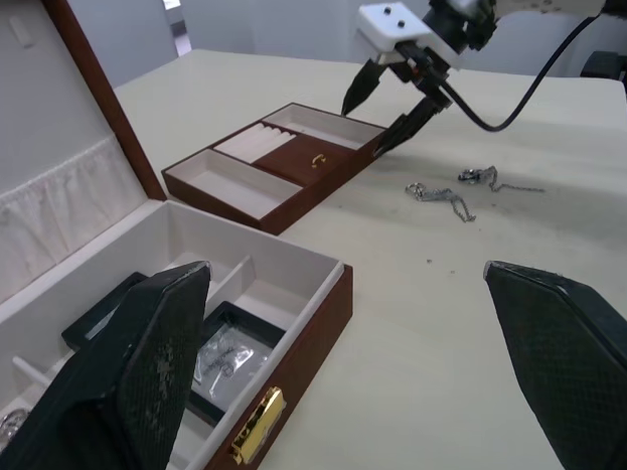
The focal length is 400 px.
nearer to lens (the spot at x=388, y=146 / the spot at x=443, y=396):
spot at x=443, y=396
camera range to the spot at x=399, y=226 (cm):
36
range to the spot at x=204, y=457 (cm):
17
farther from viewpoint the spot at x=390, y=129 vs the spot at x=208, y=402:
spot at x=390, y=129
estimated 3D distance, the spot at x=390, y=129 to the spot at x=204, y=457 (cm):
33
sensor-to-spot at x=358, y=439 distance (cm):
23
